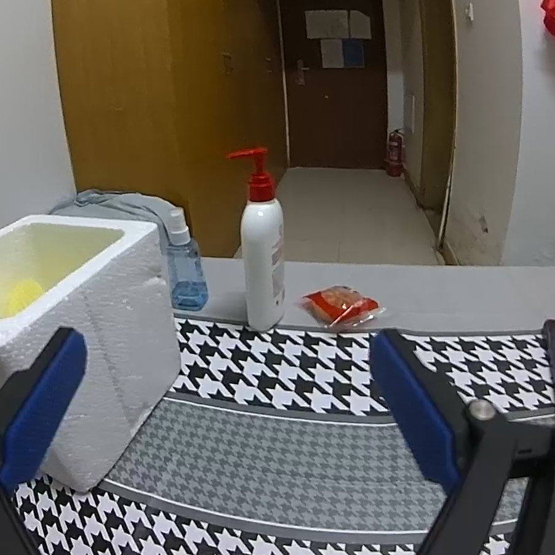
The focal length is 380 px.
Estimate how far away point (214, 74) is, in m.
1.790
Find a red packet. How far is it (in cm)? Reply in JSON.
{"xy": [340, 304], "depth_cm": 40.7}
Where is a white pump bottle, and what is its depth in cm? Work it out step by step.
Pixel: (263, 264)
Endpoints: (240, 241), (283, 236)
Size in the image = √((283 − 240)² + (241 − 236)²) = 43 px
Physical size ≈ 4.7 cm
Depth = focal length × physical size ÷ size in the image = 380 × 4.7 ÷ 43 = 41.5 cm
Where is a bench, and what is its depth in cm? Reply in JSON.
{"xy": [288, 448], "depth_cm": 26.6}
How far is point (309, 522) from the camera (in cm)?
20.0
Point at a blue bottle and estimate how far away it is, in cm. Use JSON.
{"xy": [186, 273], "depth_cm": 45.6}
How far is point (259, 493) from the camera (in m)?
0.229
